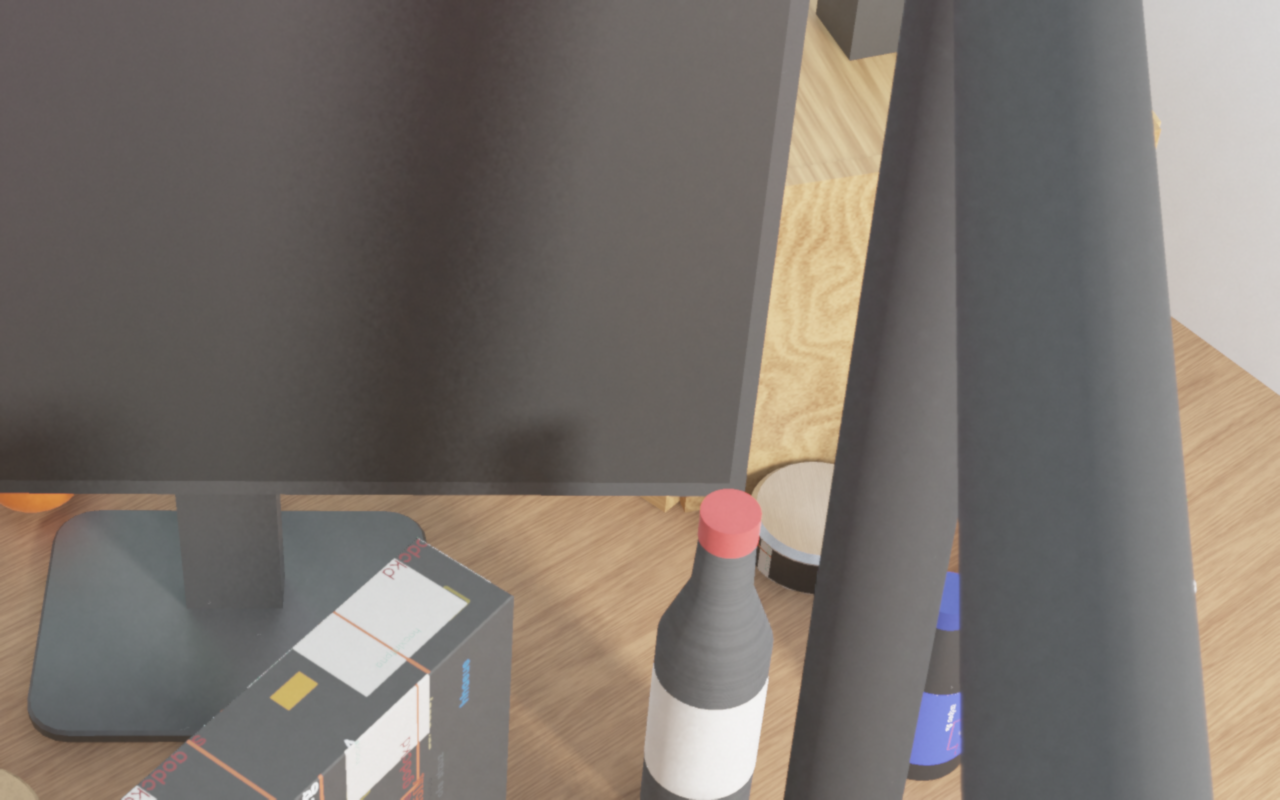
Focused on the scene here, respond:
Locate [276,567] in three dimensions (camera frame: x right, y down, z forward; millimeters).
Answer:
(-207, 95, 1384)

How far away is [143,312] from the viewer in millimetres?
1231

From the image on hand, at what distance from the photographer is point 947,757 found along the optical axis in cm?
135.1

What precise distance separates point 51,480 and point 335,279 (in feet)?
0.702

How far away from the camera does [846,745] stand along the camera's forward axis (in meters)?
1.051

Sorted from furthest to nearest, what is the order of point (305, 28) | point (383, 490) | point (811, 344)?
point (811, 344)
point (383, 490)
point (305, 28)

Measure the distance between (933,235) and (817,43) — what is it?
56.2 cm

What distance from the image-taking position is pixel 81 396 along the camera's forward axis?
1.270 metres

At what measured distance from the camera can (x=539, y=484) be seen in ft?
4.380

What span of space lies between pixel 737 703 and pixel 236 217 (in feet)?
1.151

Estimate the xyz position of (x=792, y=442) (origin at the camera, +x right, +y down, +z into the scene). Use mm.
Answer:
(93, 26, 1483)

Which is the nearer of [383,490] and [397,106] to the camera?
[397,106]

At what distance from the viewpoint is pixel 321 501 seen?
1.485m

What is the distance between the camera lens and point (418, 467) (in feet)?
4.331

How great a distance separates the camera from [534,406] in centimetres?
129.3

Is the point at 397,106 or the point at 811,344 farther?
the point at 811,344

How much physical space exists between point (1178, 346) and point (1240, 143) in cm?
15.9
